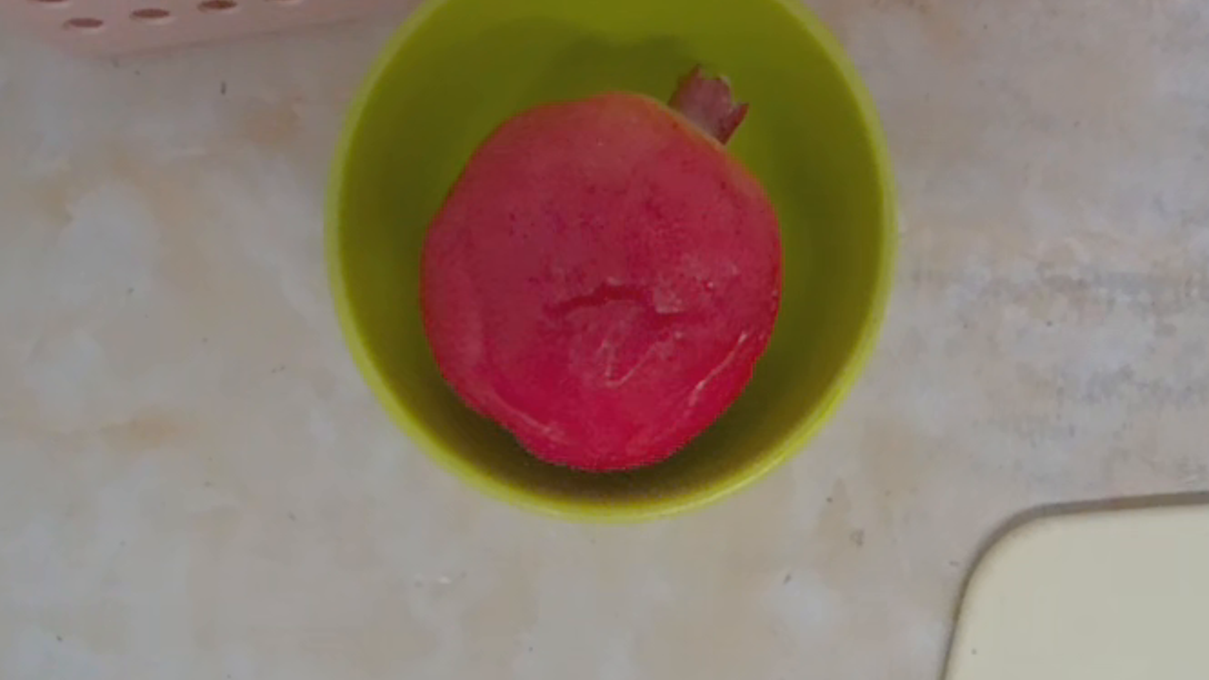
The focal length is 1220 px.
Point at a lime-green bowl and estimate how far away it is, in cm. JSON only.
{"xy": [588, 11], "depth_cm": 25.9}
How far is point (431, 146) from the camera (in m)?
0.255
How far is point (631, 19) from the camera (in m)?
0.259
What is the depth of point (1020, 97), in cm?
29.3
